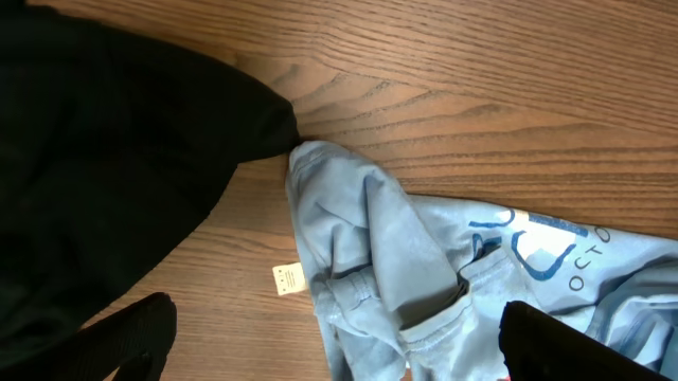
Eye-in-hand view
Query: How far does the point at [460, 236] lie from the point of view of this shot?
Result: 10.6 inches
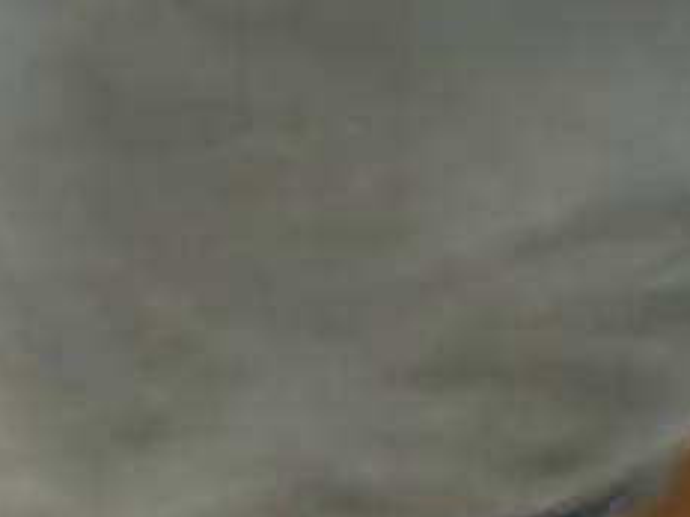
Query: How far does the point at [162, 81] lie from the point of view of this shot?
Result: 5.4 inches
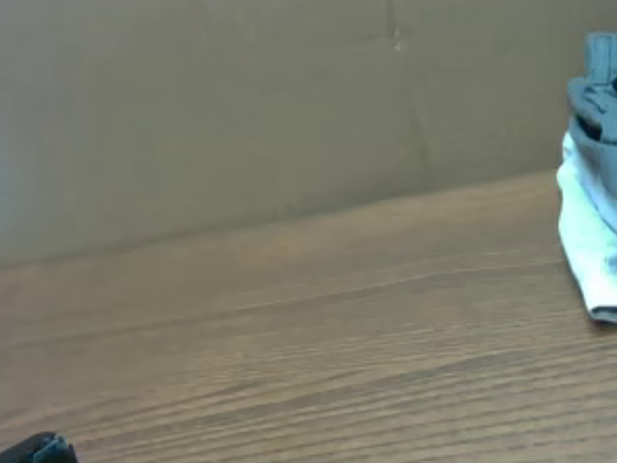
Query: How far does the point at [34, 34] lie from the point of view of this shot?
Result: 26.3 inches
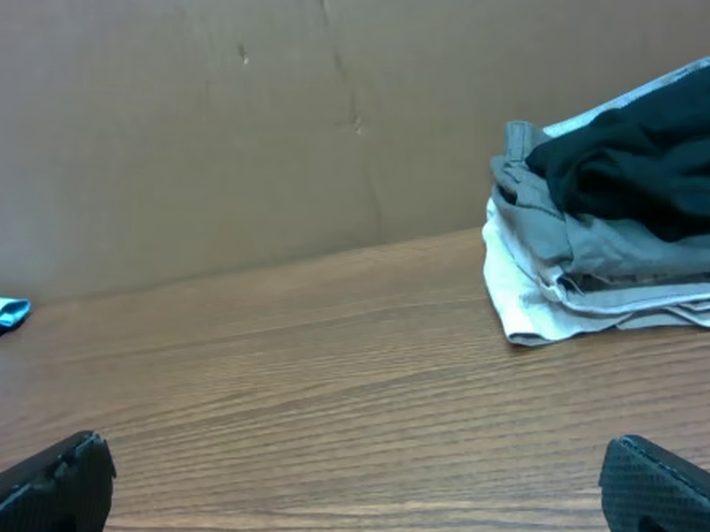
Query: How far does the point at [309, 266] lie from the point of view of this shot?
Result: 25.6 inches
